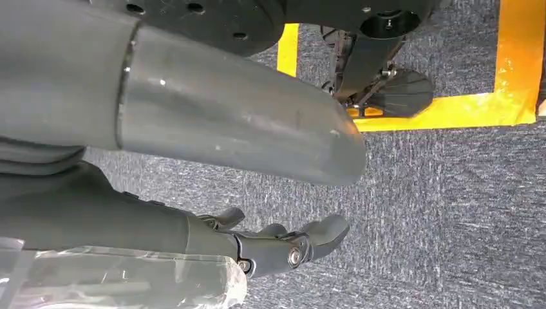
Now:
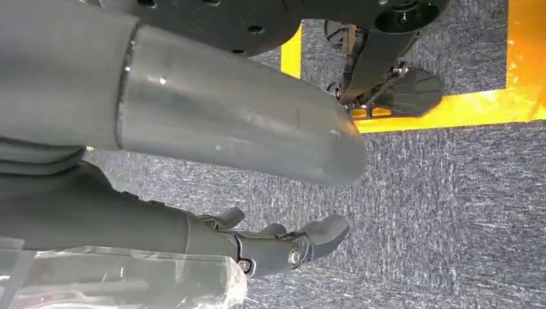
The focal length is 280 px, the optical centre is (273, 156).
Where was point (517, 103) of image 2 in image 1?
[504, 107]
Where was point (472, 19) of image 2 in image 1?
[465, 23]
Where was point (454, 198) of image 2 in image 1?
[441, 198]
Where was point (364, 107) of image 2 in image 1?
[356, 107]
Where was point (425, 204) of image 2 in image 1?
[413, 203]
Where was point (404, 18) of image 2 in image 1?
[389, 25]
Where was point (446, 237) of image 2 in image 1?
[432, 235]
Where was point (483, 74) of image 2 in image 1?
[473, 77]
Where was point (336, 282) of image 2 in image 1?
[325, 277]
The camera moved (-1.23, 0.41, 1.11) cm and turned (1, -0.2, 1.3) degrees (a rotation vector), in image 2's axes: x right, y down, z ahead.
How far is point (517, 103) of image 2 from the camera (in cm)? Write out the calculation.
Match in image 1: (504, 107)
Lens distortion: small
Corrected for the turn = (504, 107) rotated by (-1, 0.2, -1.3) degrees = (504, 107)
Parallax in x = 504 − 517 = -13 px
Pixels from centre = 504 − 273 = 231 px
Depth = (focal length × move right − pixels from centre × move ahead) / parallax = (280 × (-1.23) − 231 × 1.11) / (-13) = (-344.4 − 256.41) / (-13) = -600.81 / (-13) = 46.2 cm
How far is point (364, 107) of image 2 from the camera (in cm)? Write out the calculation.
Match in image 1: (356, 107)
Lens distortion: small
Corrected for the turn = (356, 107) rotated by (-1, 0.2, -1.3) degrees = (356, 110)
Parallax in x = 356 − 364 = -8 px, too small to triangulate
Estimated depth ≈ 55.6 cm
